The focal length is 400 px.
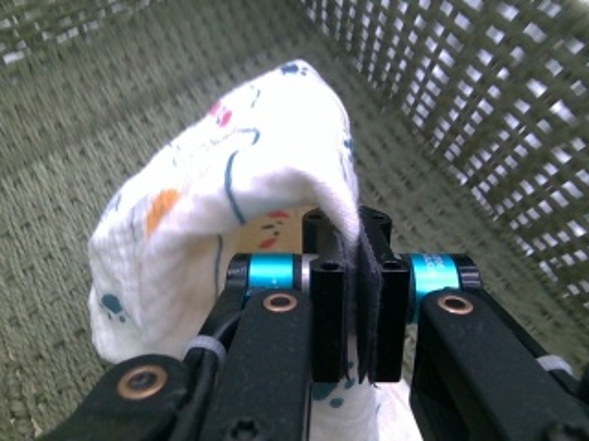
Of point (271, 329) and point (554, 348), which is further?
point (554, 348)

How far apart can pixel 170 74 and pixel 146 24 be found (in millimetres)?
49

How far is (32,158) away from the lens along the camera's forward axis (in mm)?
236

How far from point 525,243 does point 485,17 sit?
0.113 m

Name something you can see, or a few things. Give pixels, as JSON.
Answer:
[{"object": "white printed cloth", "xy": [229, 193]}]

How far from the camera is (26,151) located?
23.8 cm

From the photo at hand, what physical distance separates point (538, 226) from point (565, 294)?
1.56 inches

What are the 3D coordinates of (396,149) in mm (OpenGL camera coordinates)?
(60, 42, -233)

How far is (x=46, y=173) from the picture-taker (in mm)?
232

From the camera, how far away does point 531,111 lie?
16.0 cm

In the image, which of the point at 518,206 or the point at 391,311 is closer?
the point at 391,311

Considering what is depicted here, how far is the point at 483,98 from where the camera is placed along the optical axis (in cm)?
17.8

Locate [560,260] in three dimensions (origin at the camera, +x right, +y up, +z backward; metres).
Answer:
(0.128, -0.019, -0.188)

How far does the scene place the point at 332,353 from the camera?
0.082 metres

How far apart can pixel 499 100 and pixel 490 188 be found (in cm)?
5.1

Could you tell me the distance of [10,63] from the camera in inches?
10.21

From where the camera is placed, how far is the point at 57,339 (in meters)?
0.197

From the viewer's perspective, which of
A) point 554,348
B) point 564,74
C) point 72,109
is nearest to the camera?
point 564,74
